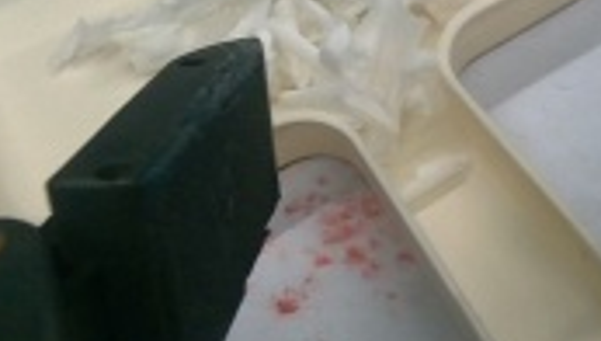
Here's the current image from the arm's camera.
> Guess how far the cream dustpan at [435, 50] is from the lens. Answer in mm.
159 mm.
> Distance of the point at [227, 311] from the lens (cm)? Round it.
9 cm.
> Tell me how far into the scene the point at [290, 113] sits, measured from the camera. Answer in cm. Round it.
16 cm.
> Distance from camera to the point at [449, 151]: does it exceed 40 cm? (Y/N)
N.
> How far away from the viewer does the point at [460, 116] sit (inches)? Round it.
6 in.
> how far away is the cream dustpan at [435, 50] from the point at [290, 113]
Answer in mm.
33 mm.
